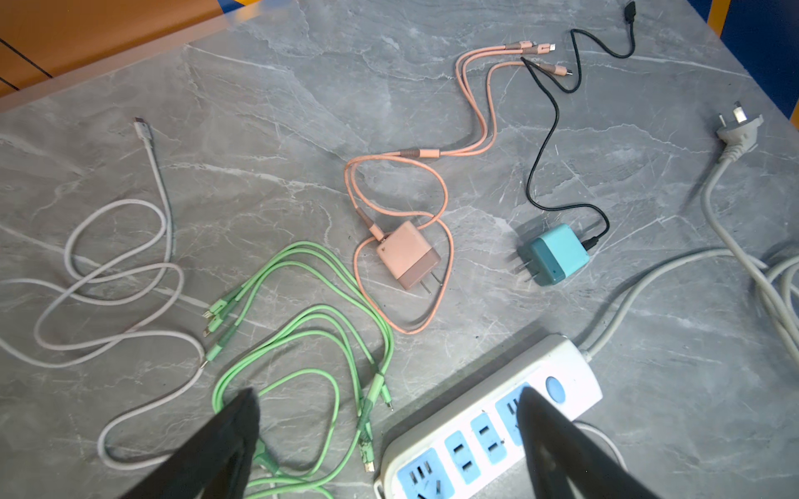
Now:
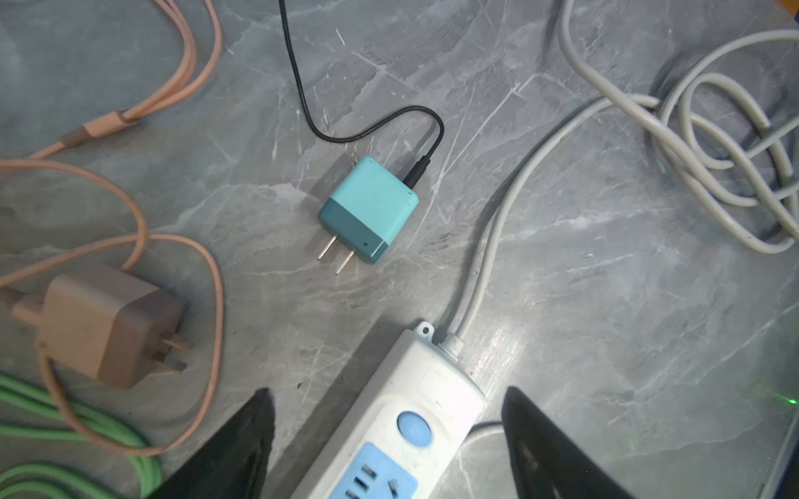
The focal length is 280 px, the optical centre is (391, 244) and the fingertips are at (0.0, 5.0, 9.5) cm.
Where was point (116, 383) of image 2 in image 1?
[405, 285]
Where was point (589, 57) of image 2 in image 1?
[718, 218]
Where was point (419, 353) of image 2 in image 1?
[570, 346]
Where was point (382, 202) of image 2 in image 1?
[569, 252]
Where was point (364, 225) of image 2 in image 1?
[556, 260]
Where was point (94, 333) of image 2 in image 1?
[412, 255]
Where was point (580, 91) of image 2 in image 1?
[707, 238]
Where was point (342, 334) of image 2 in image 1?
[510, 319]
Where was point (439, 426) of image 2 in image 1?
[570, 395]
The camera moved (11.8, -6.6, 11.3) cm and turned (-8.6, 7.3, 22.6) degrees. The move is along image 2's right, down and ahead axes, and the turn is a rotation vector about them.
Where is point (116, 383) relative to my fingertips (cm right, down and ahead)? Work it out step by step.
Match in image 1: (405, 285)
Lens distortion: small
Corrected for the turn = (405, 285) rotated by (8.6, -7.3, -22.6) degrees = (377, 242)
Disparity in x = 377 - 116 = 261 px
Pixels from centre = 377 - 391 = -14 px
Depth = (focal length * move right - pixels from centre * move ahead) / disparity = (280 * 11.8 - (-14) * 11.3) / 261 = (3304 - (-158.2)) / 261 = 3462.2 / 261 = 13.3 cm
Right of the camera: about -13.1 cm
Down from the camera: about 6.2 cm
From the fingertips = (right, down, depth) - fingertips = (-13.1, 6.2, 13.3) - (0.0, 5.0, 9.5) = (-13.1, 1.2, 3.8) cm
Between the fingers? no
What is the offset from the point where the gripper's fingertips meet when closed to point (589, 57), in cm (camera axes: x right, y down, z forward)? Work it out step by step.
Match in image 1: (718, 218)
Lens distortion: small
Corrected for the turn = (718, 218) rotated by (8.6, -7.3, -22.6) degrees = (621, 72)
Disparity in x = 621 - 589 = 32 px
Pixels from centre = 621 - 391 = 230 px
Depth = (focal length * move right - pixels from centre * move ahead) / disparity = (280 * 11.8 - 230 * 11.3) / 32 = (3304 - 2599) / 32 = 705 / 32 = 22.0 cm
Right of the camera: about 15.6 cm
Down from the camera: about -13.8 cm
From the fingertips = (right, down, depth) - fingertips = (15.6, -13.8, 22.0) - (0.0, 5.0, 9.5) = (15.6, -18.8, 12.5) cm
Between the fingers? no
